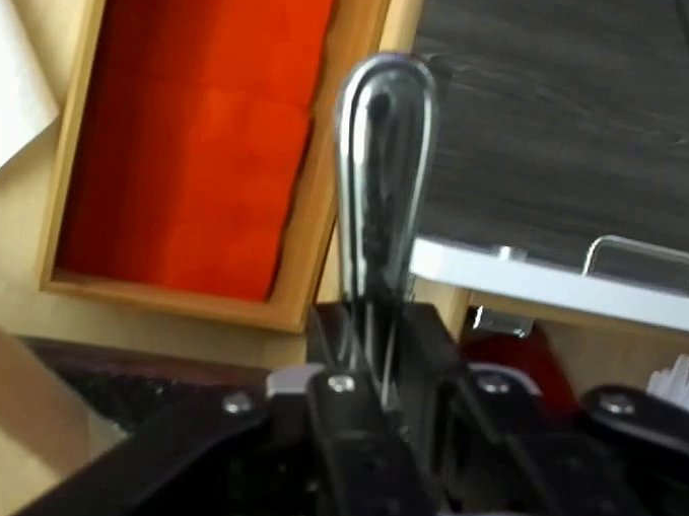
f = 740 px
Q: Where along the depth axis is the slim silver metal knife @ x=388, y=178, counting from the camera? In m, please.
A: 0.159 meters
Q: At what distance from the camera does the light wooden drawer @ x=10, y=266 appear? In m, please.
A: 0.414 meters
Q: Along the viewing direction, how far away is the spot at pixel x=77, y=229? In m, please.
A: 0.418 meters
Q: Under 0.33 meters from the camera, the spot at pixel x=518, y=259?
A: Nope
